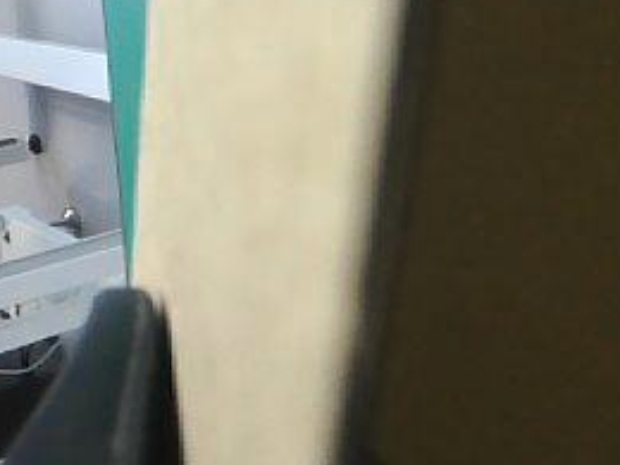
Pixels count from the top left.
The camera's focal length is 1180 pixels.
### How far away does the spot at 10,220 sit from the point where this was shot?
approx. 276.8 centimeters

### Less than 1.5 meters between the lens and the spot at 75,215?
no

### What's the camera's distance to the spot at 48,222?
approx. 295.9 centimeters

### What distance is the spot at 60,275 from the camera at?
approx. 197.9 centimeters

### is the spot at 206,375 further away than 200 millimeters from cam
no

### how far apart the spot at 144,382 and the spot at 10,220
approx. 275.9 centimeters

